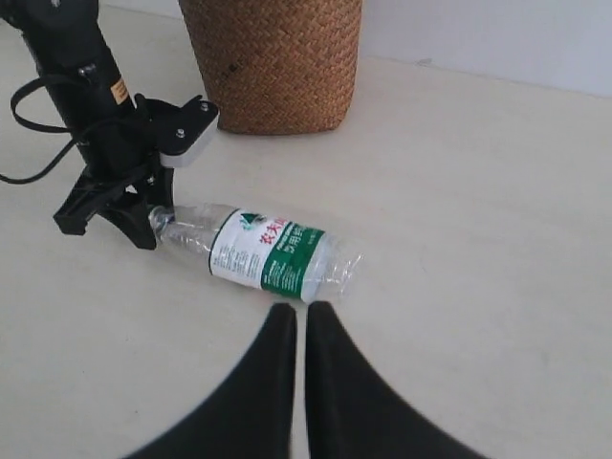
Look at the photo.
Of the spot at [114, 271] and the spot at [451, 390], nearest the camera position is the spot at [451, 390].
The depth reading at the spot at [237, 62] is 20.3 in.
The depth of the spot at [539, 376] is 14.1 in.
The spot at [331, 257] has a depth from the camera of 16.9 in.
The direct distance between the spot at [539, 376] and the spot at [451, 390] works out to 2.7 in.
